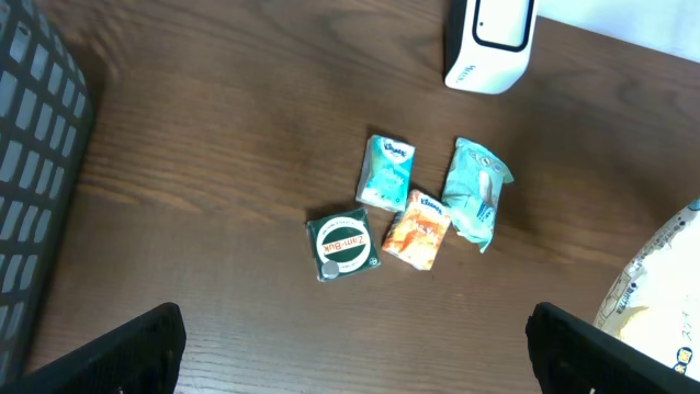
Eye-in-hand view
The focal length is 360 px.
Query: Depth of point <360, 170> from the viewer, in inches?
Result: 16.1 inches
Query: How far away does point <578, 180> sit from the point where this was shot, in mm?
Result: 476 millimeters
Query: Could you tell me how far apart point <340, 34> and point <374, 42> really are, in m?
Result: 0.044 meters
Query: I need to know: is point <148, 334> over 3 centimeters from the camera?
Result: Yes
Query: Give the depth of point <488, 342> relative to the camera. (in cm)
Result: 40.4 centimeters
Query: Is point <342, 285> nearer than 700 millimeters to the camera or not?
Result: Yes
